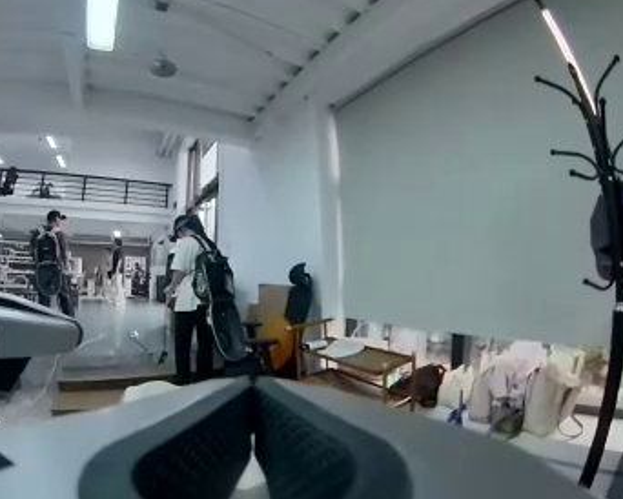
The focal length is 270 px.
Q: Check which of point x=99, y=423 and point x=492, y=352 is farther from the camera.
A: point x=492, y=352
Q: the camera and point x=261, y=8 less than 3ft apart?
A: no
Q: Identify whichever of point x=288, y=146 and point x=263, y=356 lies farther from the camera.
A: point x=288, y=146
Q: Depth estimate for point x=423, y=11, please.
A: 4.7ft
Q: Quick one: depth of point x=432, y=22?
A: 4.9ft
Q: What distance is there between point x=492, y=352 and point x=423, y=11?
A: 7.0ft
